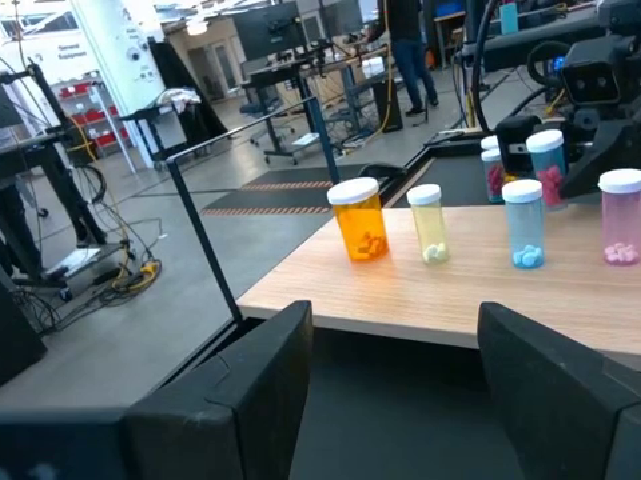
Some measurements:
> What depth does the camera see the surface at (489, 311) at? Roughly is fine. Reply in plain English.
The depth is 10 centimeters.
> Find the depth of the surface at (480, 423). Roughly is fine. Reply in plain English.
I'd say 25 centimeters.
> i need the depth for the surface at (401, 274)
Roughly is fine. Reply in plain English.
Estimated at 34 centimeters.
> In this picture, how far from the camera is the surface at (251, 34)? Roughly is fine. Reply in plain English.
It's roughly 299 centimeters from the lens.
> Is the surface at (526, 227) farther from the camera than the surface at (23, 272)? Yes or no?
no
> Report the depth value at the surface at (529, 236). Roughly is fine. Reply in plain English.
Its depth is about 30 centimeters.
